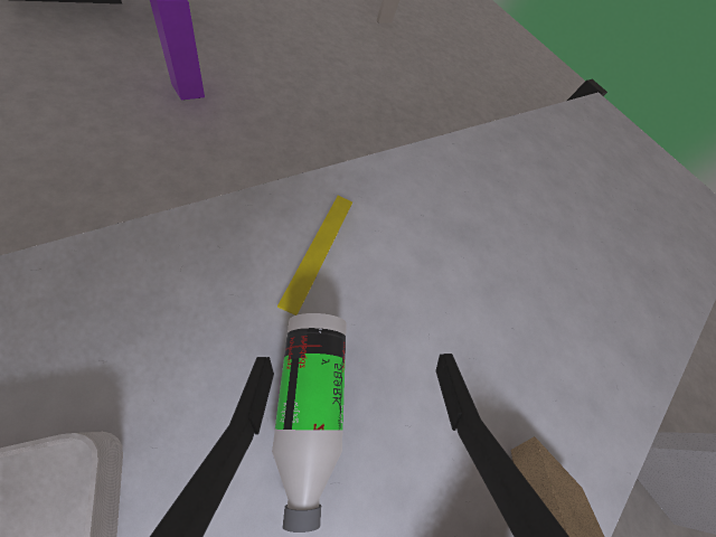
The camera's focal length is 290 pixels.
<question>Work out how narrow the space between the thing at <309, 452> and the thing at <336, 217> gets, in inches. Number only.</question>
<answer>0.6</answer>
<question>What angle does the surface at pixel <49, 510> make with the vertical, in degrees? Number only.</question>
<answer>90</answer>
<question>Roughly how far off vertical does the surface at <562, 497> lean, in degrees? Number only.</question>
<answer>51</answer>
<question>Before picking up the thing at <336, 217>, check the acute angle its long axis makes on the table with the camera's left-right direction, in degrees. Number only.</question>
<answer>71</answer>
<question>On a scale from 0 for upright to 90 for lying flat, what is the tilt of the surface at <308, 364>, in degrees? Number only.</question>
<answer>71</answer>
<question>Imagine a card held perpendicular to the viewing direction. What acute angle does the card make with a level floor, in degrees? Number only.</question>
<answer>32</answer>
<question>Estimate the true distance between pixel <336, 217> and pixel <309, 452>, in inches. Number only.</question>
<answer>11.4</answer>
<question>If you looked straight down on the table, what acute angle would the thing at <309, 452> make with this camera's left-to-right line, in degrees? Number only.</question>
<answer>89</answer>
